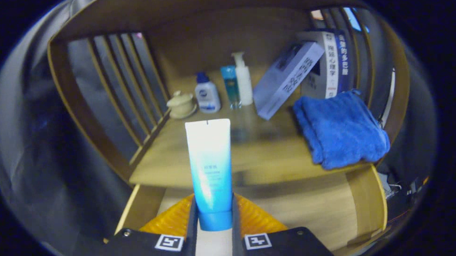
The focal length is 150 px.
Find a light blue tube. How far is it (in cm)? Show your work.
Pixel: (209, 133)
Opposite edges: (191, 177), (231, 173)
Span in the image = sqrt((231 - 191)^2 + (177 - 173)^2) = 40 px
Actual span: about 3.2 cm
Depth = focal length * actual span / span in the image = 150 * 3.2 / 40 = 12.0 cm
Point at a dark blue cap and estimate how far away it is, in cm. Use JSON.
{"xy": [202, 79], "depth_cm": 38.1}
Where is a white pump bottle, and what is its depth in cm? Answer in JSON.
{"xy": [242, 70], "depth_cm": 37.7}
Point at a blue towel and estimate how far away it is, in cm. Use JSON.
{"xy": [344, 134], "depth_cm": 18.1}
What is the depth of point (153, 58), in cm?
40.1
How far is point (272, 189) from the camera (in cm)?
31.8
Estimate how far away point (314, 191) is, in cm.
27.8
